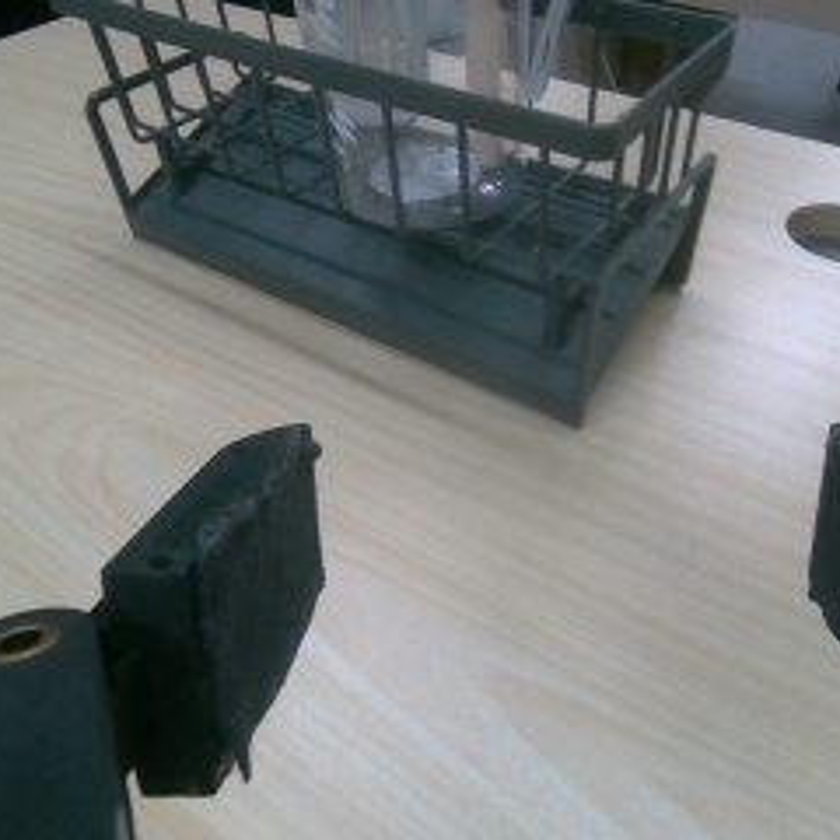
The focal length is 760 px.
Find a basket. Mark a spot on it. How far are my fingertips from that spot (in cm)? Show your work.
Where the fingertips would meet: at (556, 464), depth ≈ 11.2 cm
Basket: at (505, 295), depth ≈ 27.5 cm
Ahead = object depth − fingertip depth = 27.5 − 11.2 = 16.3 cm
Right of the fingertips ≈ -0.5 cm
Down from the fingertips ≈ -5.1 cm
Straight-line distance = √(ahead² + right² + down²) = √(16.3² + (-0.5)² + (-5.1)²) = 17.1 cm
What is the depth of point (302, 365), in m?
0.284
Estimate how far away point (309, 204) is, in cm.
31.3
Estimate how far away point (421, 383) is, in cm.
27.6
